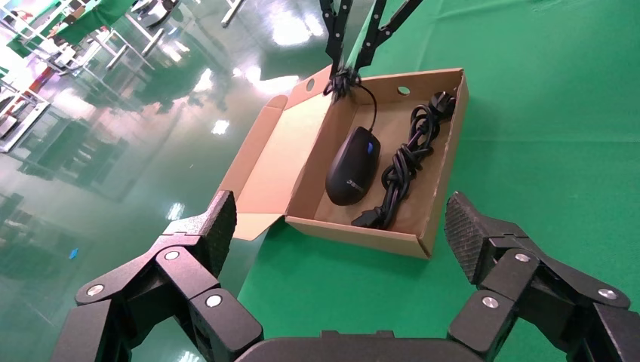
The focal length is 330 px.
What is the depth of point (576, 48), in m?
0.42
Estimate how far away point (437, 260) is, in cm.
37.8
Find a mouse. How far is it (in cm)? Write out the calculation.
Pixel: (354, 165)
Opposite edges: (338, 204), (370, 130)
Apparent size = √((370 − 338)² + (204 − 130)²) = 81 px
True size ≈ 11.6 cm
Distance from the camera = focal length × true size / apparent size = 330 × 11.6 / 81 = 47.3 cm
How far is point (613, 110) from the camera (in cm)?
36.5
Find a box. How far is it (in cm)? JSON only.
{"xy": [274, 177], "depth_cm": 57.7}
